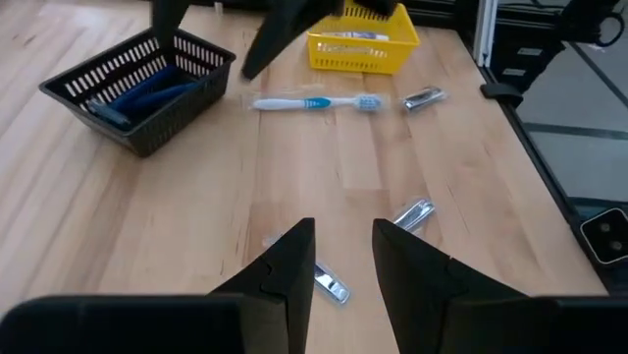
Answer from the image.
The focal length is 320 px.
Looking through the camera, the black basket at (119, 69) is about 34.7 cm away.
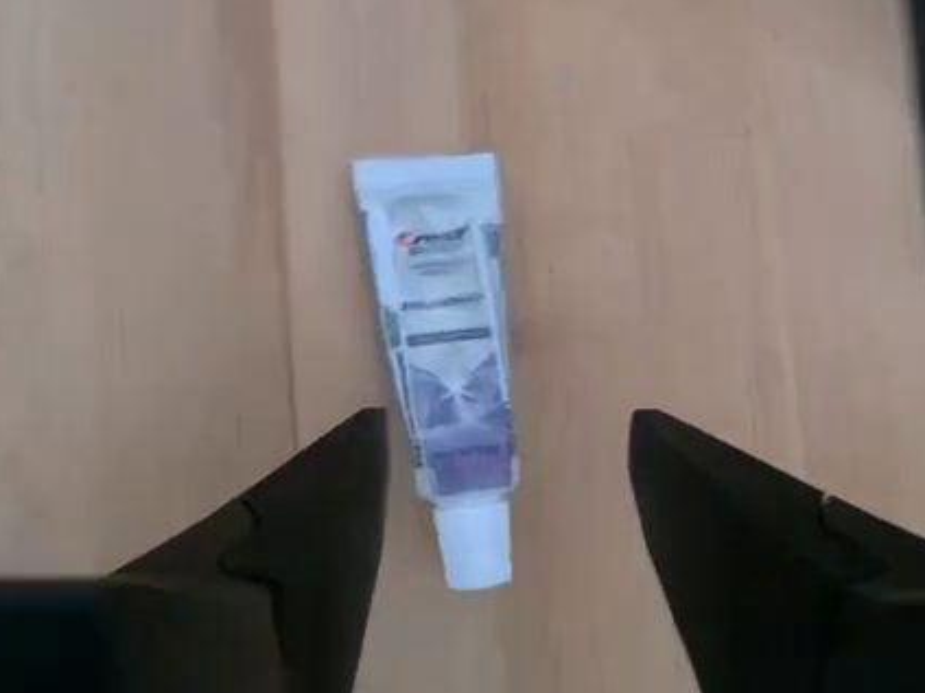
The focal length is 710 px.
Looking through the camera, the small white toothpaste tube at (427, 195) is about 17.4 cm away.
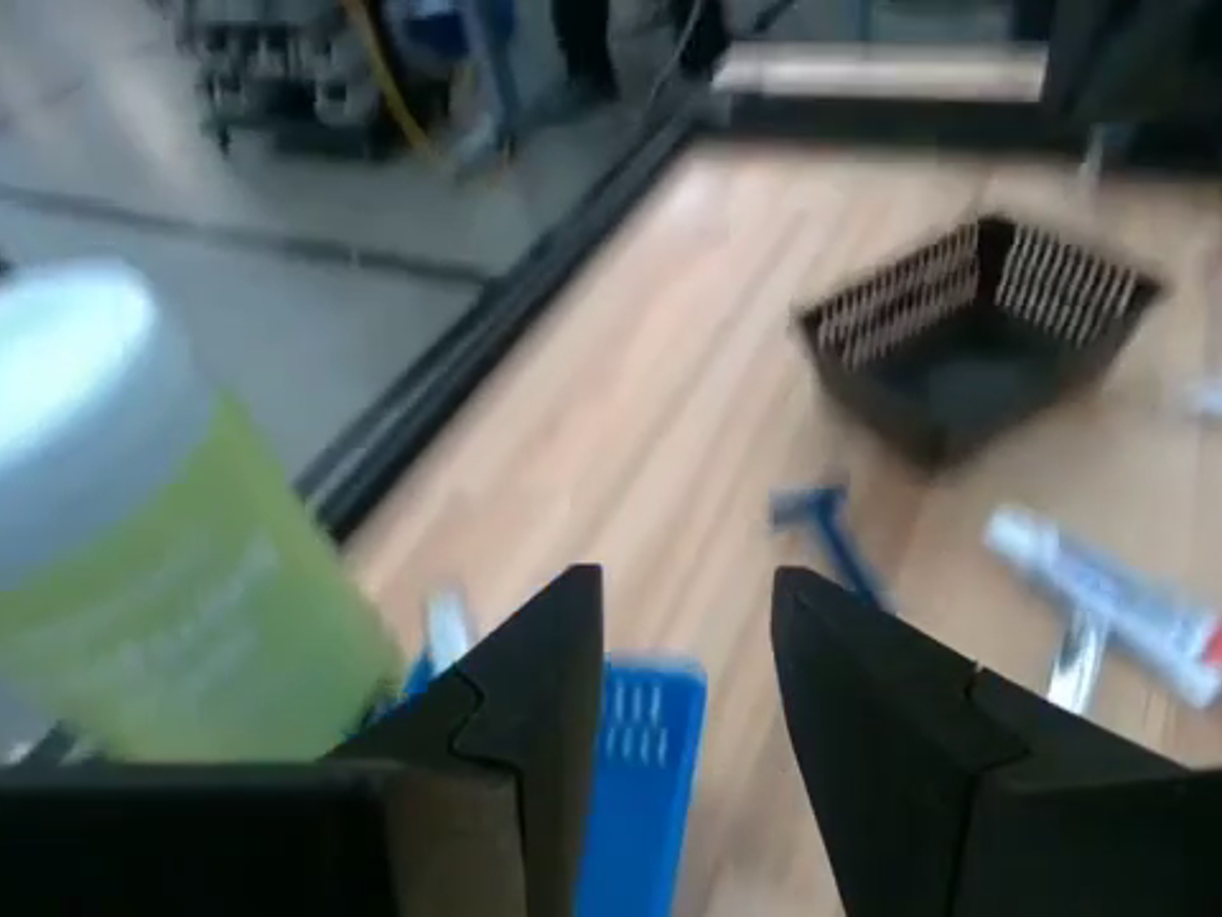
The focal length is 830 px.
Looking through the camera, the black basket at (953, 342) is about 47.0 cm away.
